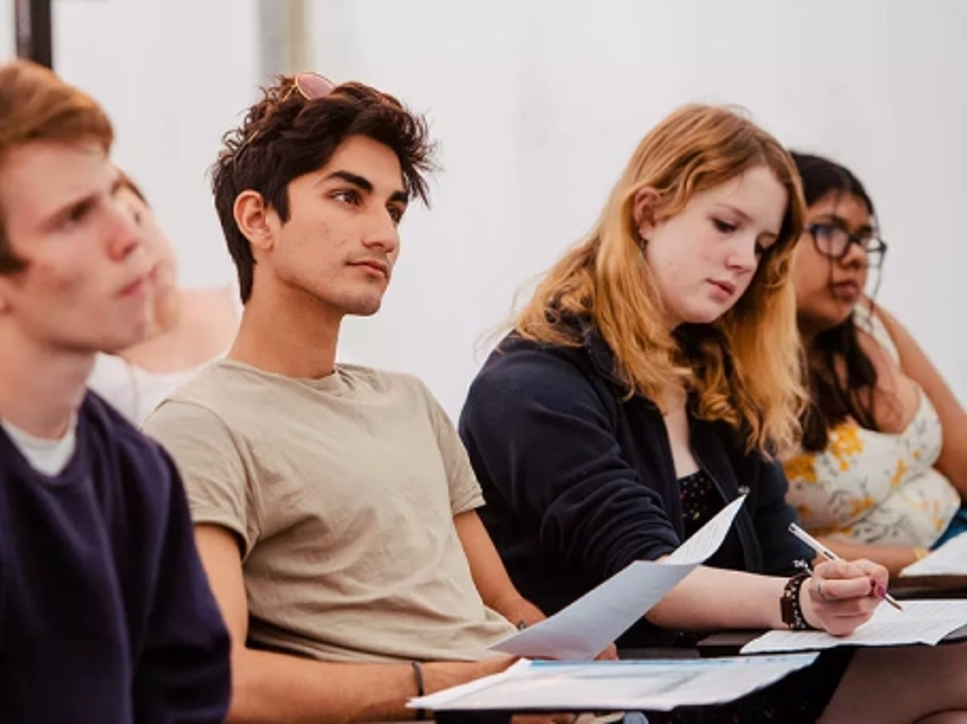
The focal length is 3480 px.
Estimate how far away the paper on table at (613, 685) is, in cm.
308.4
